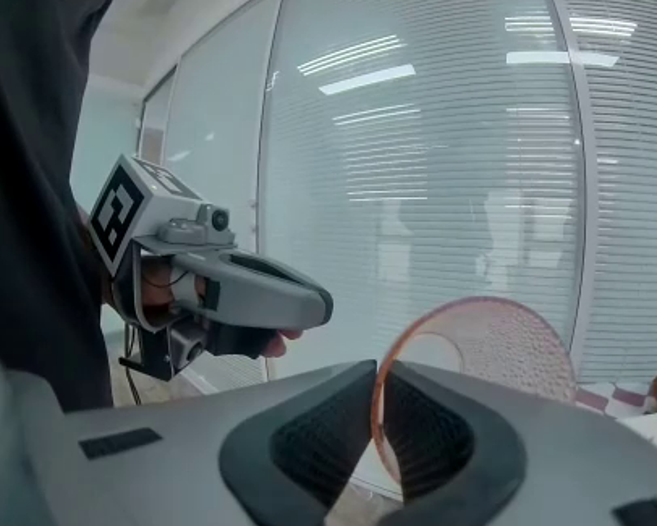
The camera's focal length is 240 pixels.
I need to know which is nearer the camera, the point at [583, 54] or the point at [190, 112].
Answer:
point at [583, 54]
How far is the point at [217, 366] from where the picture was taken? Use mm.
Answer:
1394
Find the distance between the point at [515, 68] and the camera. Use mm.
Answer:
406
